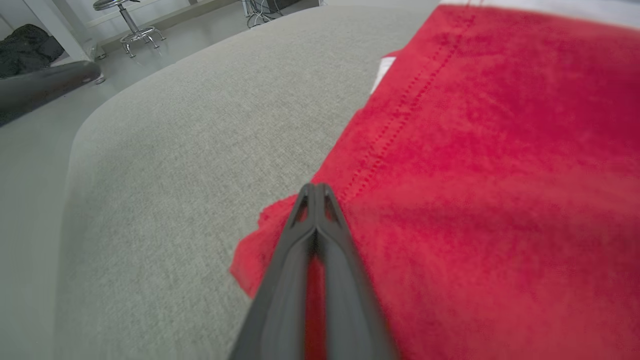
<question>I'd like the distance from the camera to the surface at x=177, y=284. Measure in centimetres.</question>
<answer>11.7</answer>
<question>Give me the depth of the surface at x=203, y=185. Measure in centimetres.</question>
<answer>15.6</answer>
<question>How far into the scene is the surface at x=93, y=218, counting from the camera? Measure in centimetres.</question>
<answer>16.3</answer>
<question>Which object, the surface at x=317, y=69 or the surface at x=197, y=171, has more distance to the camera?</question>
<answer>surface at x=317, y=69</answer>
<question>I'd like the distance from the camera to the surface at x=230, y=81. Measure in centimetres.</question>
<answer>25.7</answer>
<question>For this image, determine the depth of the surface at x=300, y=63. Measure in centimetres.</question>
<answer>26.0</answer>
